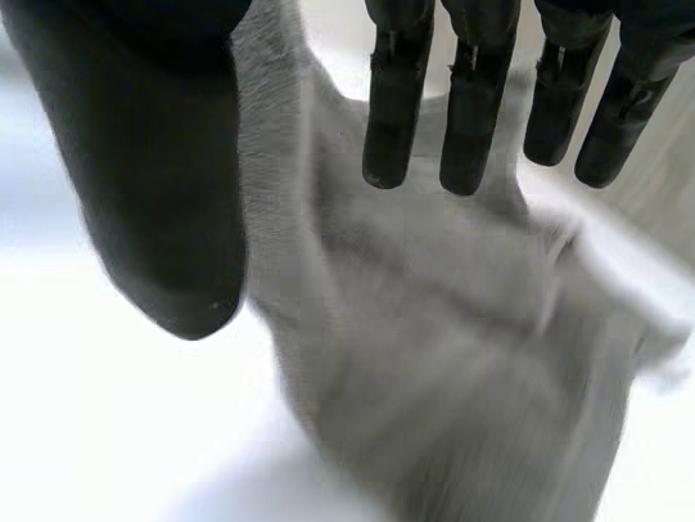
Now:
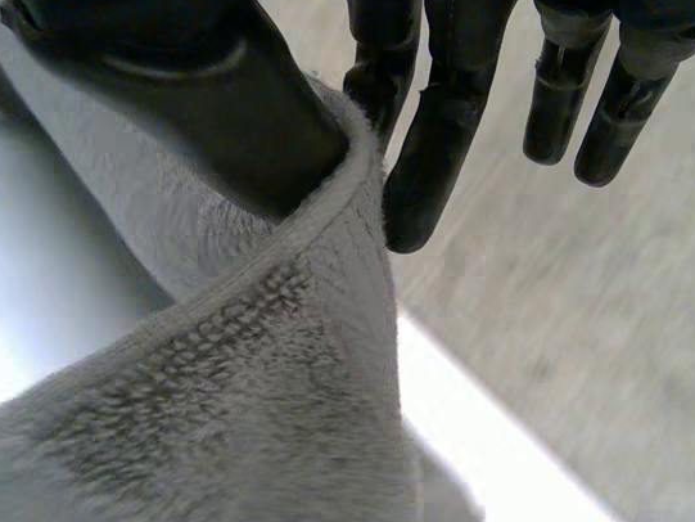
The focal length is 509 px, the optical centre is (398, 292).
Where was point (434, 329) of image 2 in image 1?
[661, 236]
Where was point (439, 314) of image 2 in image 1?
[666, 219]
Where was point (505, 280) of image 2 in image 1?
out of view
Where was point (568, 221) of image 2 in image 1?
out of view
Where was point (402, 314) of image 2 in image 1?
[622, 223]
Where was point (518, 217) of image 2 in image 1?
out of view
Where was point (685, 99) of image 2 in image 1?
out of view
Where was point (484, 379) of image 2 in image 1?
out of view
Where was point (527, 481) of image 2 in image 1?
out of view
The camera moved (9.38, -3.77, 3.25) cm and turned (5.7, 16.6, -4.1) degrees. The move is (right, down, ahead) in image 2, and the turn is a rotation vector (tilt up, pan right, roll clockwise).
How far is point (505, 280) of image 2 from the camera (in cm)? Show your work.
In image 1: out of view, so can't triangulate
Depth: about 65.4 cm
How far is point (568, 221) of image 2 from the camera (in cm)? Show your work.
In image 1: out of view, so can't triangulate
Depth: about 61.6 cm
